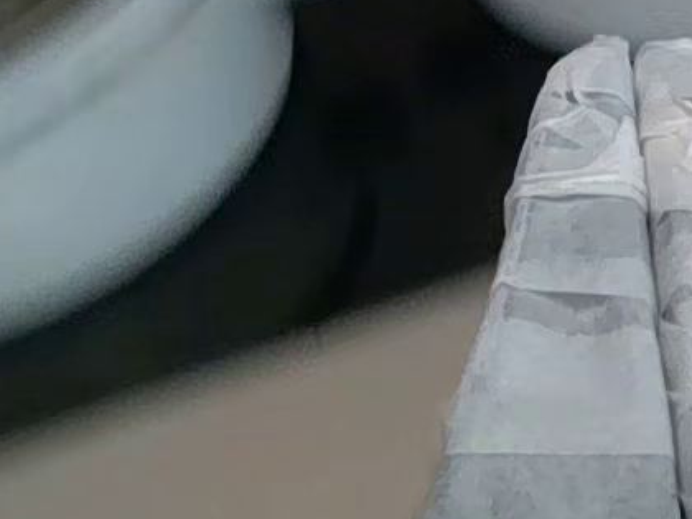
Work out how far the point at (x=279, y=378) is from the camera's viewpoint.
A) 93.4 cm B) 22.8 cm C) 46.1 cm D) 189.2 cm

C)

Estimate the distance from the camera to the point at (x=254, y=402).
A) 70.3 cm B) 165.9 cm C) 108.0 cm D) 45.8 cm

D)

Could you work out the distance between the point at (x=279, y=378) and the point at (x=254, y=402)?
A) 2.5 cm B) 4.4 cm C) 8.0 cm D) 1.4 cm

D)

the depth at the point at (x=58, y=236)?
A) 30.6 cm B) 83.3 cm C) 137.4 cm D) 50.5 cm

D)

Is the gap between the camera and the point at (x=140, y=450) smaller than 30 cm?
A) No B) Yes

A)

